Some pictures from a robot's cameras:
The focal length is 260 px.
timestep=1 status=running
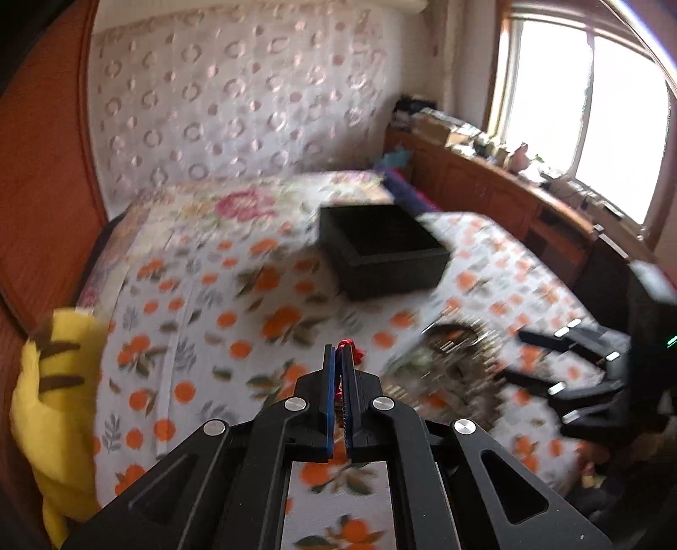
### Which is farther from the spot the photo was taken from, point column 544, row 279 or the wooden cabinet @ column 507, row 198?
wooden cabinet @ column 507, row 198

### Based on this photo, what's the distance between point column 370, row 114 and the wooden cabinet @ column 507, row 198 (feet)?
4.4

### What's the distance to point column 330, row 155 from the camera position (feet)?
6.5

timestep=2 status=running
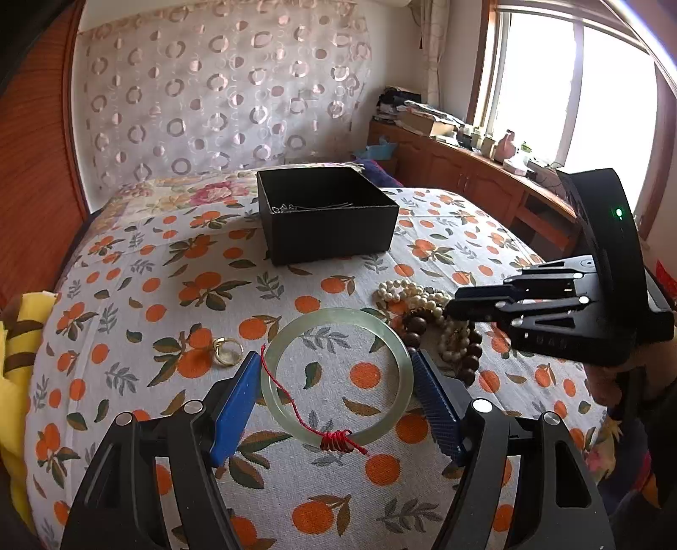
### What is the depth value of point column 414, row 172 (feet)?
5.6

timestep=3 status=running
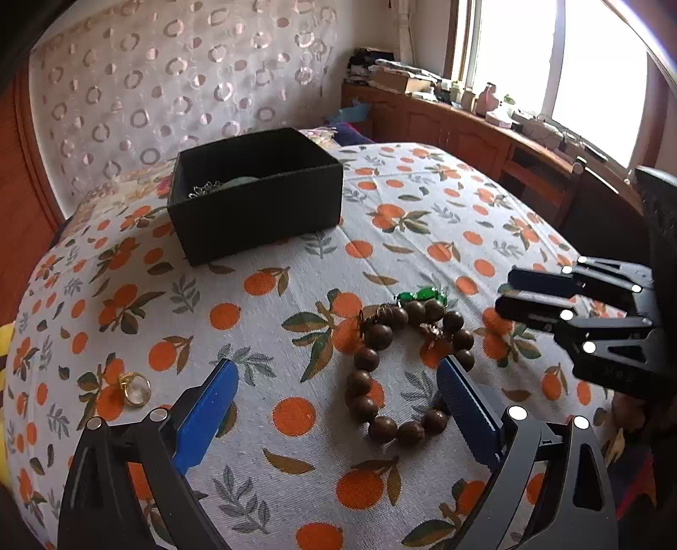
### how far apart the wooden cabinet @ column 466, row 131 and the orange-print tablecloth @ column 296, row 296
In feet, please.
4.6

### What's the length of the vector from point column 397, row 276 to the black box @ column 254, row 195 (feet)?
0.4

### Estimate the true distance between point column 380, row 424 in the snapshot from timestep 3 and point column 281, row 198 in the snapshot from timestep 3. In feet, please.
0.5

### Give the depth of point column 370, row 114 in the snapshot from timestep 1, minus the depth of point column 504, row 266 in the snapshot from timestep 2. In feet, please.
5.0

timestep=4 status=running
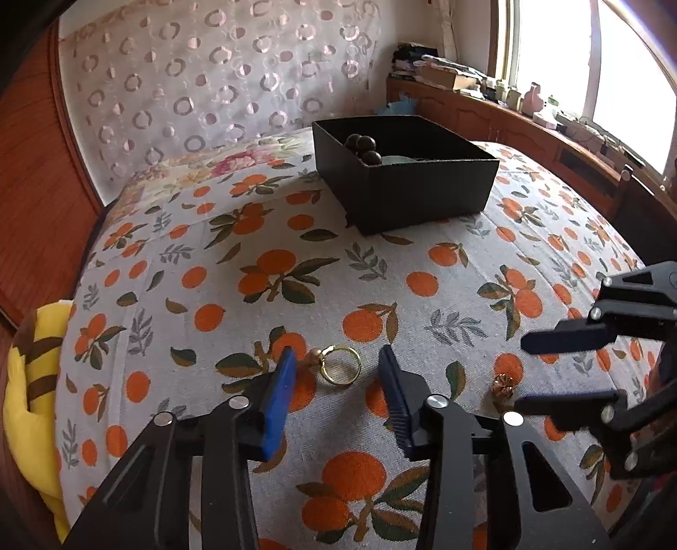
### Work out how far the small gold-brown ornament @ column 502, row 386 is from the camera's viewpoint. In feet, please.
0.4

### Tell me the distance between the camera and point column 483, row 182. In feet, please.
0.6

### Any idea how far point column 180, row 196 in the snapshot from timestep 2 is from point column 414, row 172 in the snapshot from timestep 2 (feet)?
5.0

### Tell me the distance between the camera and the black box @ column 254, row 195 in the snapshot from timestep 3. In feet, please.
0.5

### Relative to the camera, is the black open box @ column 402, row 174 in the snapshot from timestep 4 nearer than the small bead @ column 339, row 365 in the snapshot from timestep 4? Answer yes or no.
no

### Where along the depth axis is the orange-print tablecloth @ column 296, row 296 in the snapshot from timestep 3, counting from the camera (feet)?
0.5

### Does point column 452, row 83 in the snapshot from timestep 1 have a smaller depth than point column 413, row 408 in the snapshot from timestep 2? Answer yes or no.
no

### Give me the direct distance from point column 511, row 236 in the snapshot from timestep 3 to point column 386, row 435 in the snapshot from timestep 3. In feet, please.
0.8

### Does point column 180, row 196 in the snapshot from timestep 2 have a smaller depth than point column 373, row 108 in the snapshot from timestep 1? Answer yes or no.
yes

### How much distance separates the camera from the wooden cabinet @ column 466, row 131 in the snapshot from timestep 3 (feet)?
3.5

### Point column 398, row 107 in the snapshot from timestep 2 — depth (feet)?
5.5

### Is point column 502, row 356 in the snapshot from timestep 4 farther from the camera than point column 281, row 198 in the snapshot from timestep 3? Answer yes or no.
no

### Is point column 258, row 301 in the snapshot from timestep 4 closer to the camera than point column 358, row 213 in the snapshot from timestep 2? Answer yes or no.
yes

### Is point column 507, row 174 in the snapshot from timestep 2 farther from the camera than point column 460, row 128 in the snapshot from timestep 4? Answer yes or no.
no

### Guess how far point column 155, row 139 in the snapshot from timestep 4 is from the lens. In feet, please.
4.3

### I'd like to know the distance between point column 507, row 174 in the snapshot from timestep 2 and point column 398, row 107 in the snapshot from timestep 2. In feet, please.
3.7

